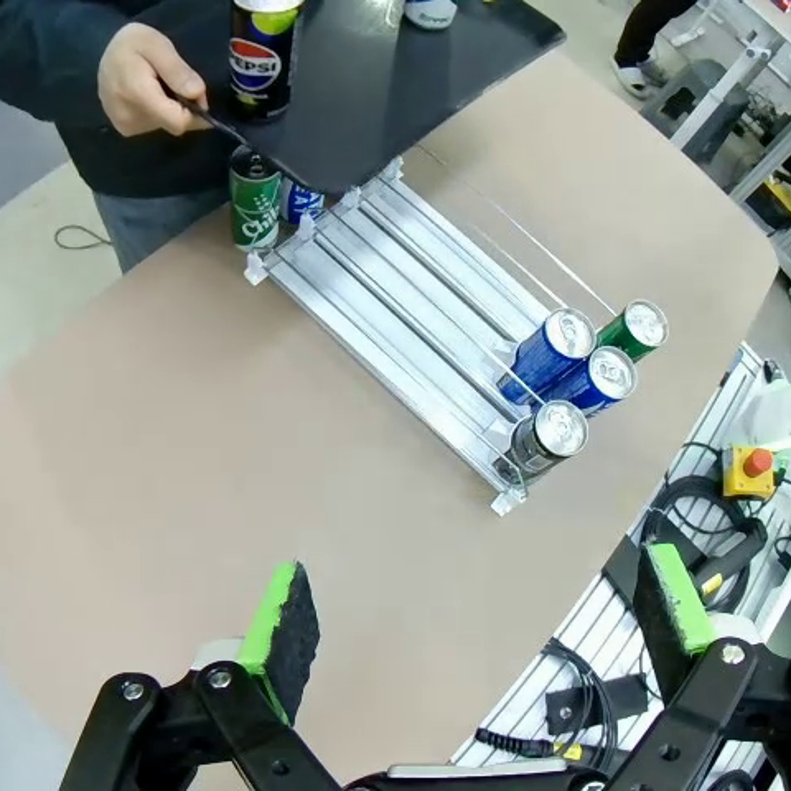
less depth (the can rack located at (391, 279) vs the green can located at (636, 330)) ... the green can
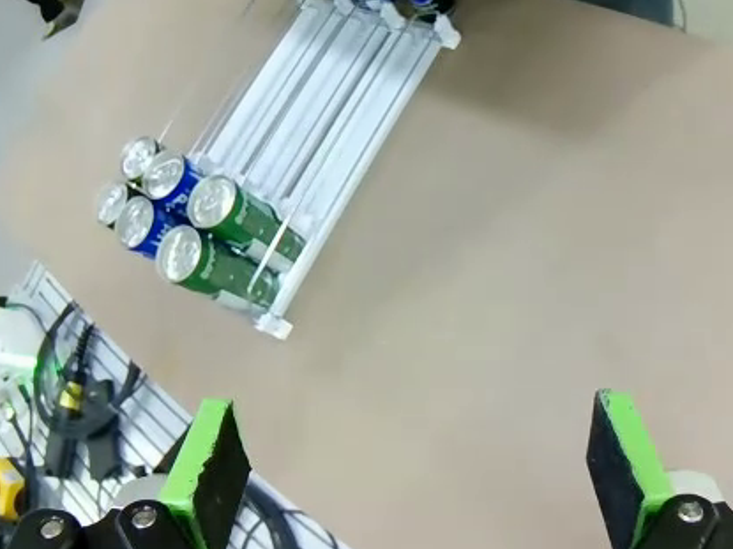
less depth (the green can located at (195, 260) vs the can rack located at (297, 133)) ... the green can
